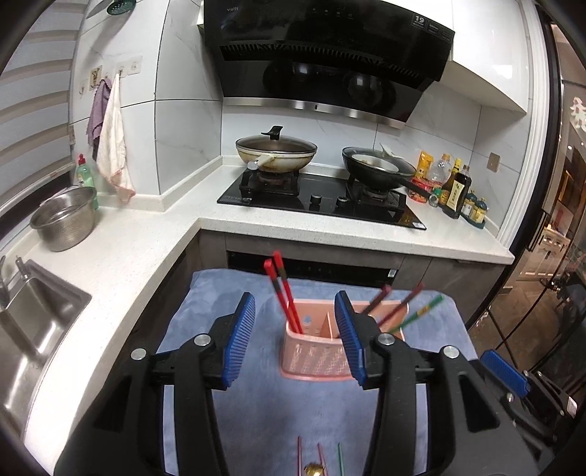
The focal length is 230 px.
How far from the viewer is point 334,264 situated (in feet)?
2.364

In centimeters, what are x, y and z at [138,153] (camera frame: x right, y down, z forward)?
(-47.7, -25.9, 53.6)

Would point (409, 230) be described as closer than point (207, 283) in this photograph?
No

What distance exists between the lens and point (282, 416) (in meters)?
0.270

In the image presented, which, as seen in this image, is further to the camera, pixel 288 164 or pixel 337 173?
pixel 337 173

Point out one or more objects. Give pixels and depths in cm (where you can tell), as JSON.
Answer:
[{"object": "gas hob", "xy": [322, 198]}, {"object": "lidded wok", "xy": [277, 152], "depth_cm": 71.8}, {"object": "pink utensil basket", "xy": [315, 357], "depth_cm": 28.4}, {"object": "black pan", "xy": [377, 168], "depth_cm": 73.6}, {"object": "blue towel", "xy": [264, 403], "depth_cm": 28.6}, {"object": "sink", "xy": [33, 330]}]

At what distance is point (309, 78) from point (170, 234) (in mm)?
807

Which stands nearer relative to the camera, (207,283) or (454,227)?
(207,283)

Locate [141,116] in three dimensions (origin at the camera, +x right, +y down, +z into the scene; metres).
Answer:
(-0.447, -0.353, 0.476)

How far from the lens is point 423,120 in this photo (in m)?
0.932

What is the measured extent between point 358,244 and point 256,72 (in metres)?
0.807

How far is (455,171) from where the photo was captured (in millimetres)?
881

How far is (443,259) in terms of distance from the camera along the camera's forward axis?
0.687m

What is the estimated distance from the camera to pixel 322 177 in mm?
1077

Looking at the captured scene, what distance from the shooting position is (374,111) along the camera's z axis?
2.888 ft

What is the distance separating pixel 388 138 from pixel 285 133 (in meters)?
0.530

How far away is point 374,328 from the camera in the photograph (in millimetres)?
85

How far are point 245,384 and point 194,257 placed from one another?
45.4 cm
